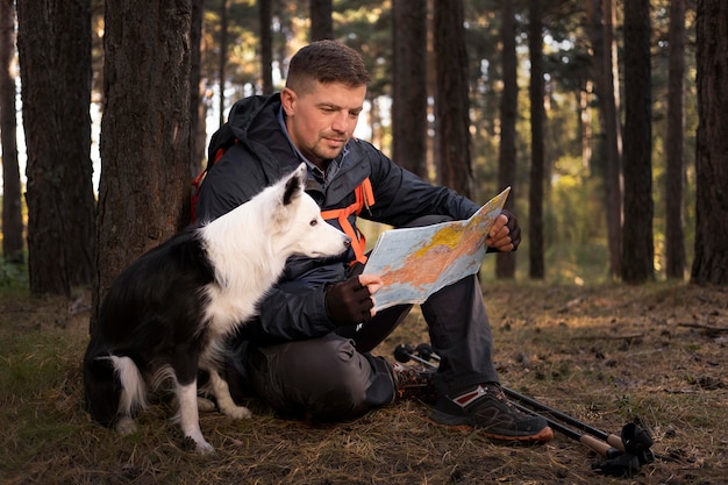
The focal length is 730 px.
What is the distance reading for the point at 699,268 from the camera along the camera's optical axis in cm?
924

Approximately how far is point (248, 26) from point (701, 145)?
26.4m

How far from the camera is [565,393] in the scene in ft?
17.1

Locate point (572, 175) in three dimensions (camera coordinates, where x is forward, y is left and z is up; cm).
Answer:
(3634, -1039, 336)

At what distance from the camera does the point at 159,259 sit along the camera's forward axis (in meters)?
3.81

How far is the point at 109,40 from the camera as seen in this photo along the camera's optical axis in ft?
15.0

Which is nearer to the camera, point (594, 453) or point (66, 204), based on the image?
point (594, 453)

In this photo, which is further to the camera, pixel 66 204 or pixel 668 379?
pixel 66 204

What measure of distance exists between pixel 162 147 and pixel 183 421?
1.77 m

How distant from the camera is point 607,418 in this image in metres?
4.61

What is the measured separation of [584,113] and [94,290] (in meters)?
38.0

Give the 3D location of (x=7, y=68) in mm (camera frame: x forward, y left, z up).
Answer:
(11297, 5515, 2699)

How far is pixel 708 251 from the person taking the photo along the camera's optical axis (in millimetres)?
9109

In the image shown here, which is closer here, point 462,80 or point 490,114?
point 462,80

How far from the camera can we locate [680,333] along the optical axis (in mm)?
7184

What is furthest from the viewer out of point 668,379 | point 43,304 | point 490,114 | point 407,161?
point 490,114

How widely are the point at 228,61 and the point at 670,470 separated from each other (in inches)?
1410

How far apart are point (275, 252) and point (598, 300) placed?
763cm

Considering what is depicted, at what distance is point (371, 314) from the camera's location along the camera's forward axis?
12.3 feet

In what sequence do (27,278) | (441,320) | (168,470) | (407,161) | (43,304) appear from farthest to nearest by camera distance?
(407,161), (27,278), (43,304), (441,320), (168,470)

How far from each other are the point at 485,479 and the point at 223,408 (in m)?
1.63

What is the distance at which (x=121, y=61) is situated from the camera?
4.54 m

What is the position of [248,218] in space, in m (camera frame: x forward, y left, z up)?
(3.76, 0.60, 0.13)
